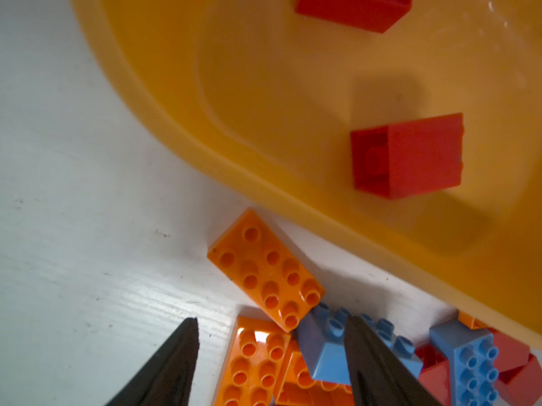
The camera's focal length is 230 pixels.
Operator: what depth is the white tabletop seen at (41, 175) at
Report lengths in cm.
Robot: 10.4 centimeters
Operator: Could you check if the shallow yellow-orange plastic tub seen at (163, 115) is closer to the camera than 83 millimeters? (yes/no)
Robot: Yes
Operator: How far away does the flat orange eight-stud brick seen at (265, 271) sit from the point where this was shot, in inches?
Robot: 4.9 inches
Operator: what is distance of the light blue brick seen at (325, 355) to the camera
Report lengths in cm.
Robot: 11.4 centimeters
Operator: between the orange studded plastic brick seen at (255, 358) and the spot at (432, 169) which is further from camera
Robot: The orange studded plastic brick seen at (255, 358)
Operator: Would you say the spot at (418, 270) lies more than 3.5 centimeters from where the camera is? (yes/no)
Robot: Yes
